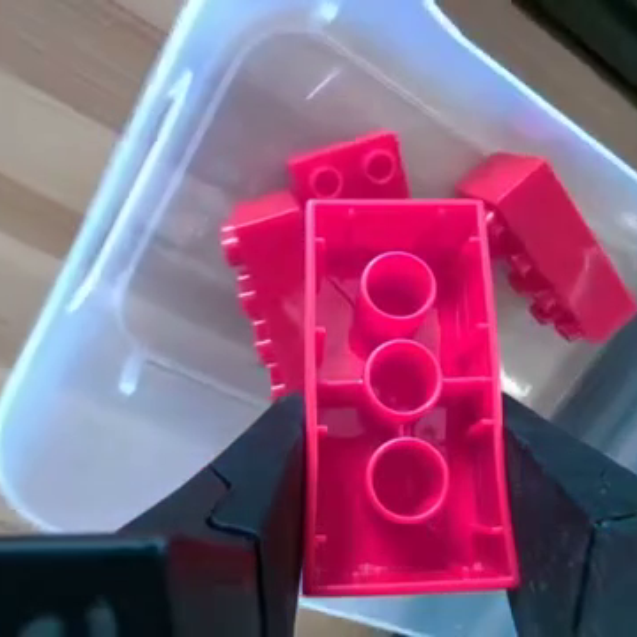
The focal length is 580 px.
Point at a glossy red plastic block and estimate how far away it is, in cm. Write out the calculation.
Location: (407, 531)
Edge pixels: (409, 200), (409, 591)
Size in pixels = 591 - 200 = 391 px
True size ≈ 6.3 cm
Depth = focal length * true size / size in pixels = 580 * 6.3 / 391 = 9.3 cm
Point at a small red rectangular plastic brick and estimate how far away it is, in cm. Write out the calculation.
Location: (349, 170)
Edge pixels: (289, 170), (402, 164)
Size in pixels = sqrt((402 - 289)^2 + (170 - 164)^2) = 113 px
True size ≈ 3.1 cm
Depth = focal length * true size / size in pixels = 580 * 3.1 / 113 = 15.9 cm
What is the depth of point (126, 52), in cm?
16.5
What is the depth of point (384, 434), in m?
0.095
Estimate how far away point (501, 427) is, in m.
0.089
